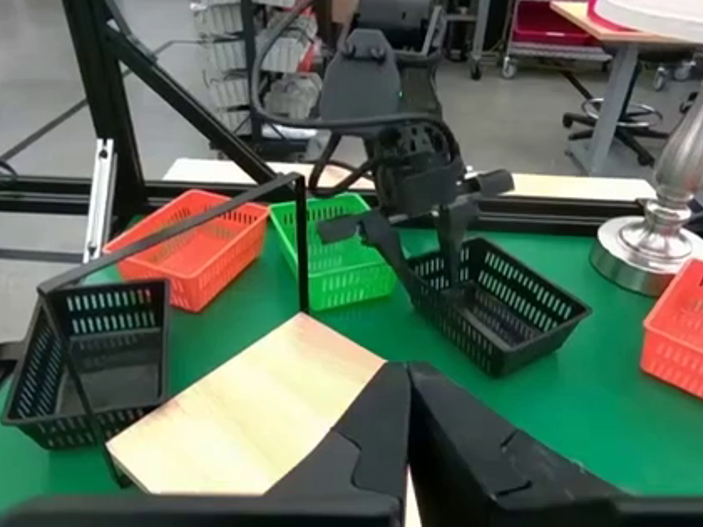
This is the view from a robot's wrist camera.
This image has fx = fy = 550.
In this image, is the green basket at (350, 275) less than 8.7 inches from the tips of the fingers?
A) No
B) Yes
A

